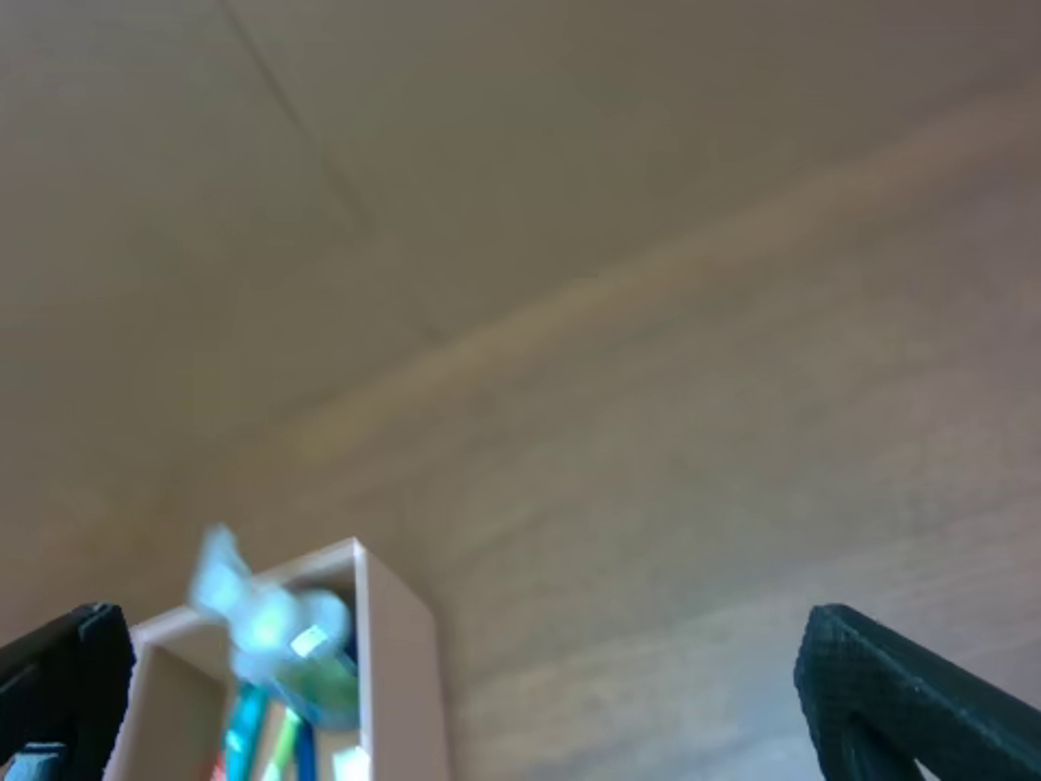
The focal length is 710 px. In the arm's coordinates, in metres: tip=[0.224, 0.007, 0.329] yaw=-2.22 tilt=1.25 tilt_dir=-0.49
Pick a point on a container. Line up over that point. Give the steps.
Container: at (395, 695)
Spot straight below the gripper: below the picture
Gap right in the picture ≈ -0.169 m
Gap up in the picture ≈ 0.119 m
Picture right, in the arm's axes = (cos(yaw), sin(yaw)) = (cos(-2.22), sin(-2.22)) = (-0.605, -0.797)
Picture up, in the arm's axes = (-sin(yaw), cos(yaw)) = (0.797, -0.605)
Move = gap right · picture right + gap up · picture up = -0.169 · (-0.605, -0.797) + 0.119 · (0.797, -0.605) = (0.197, 0.063) m
New position = tip + move = (0.224, 0.007) + (0.197, 0.063) = (0.421, 0.070) m
Distance to move = √(0.197² + 0.063²) = 0.207 m
Lined up before moving (within 0.02 m)? 0.207 ≥ 0.02, so no
